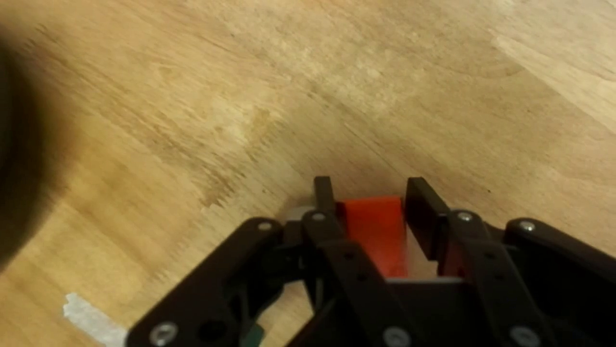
Operator: Which is more close to camera, pixel [447, 20] or the orange block located at [375, 231]?
Robot: The orange block located at [375, 231]
Operator: Is pixel [178, 213] out past 40 cm from the camera? (yes/no)
Robot: No
Operator: Distance of pixel [177, 204] relative to the orange block located at [375, 231] in cm?
Robot: About 9.9 cm
Operator: Quick one: depth of pixel [488, 133] in cm?
Robot: About 17.7 cm
